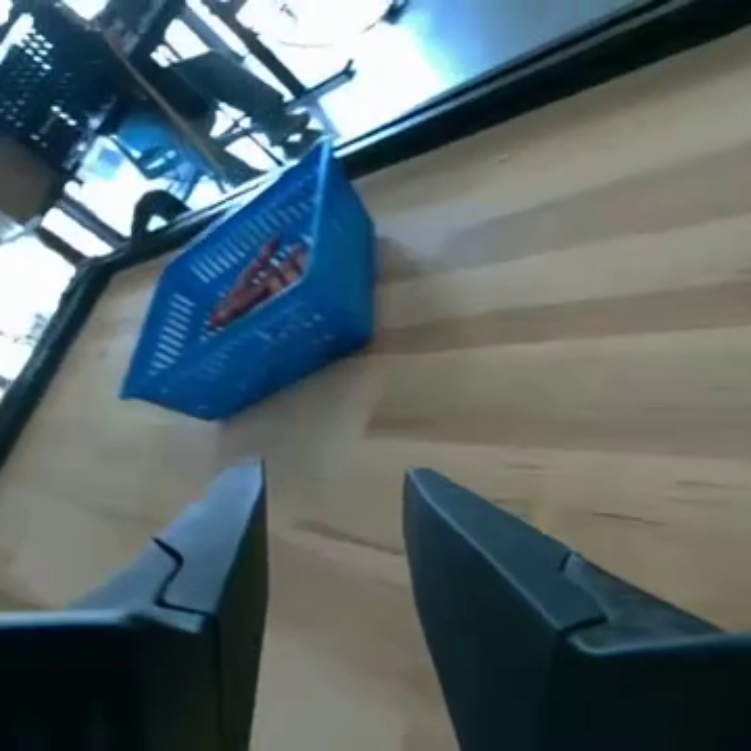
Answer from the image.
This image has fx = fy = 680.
| gripper advance to level with the blue basket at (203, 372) | 23.9 centimetres |
| left or right from the gripper to the blue basket | Left |
